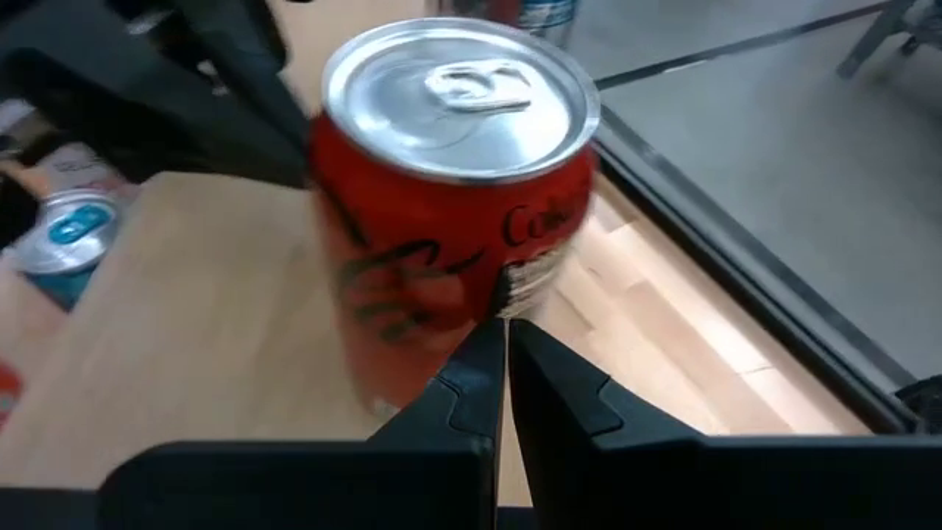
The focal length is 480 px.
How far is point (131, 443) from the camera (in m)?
0.16
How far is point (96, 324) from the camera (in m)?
0.19
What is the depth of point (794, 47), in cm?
254.0
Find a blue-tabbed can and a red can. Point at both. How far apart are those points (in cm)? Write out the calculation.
Blue-tabbed can: pixel (61, 251), depth: about 22.0 cm
Red can: pixel (452, 156), depth: about 8.9 cm
Offset across the image: about 18.7 cm
Depth offset = 22.0 - 8.9 = 13.1 cm
Distance = sqrt(offset across the image^2 + depth offset^2) = sqrt(18.7^2 + 13.1^2) = 22.8 cm
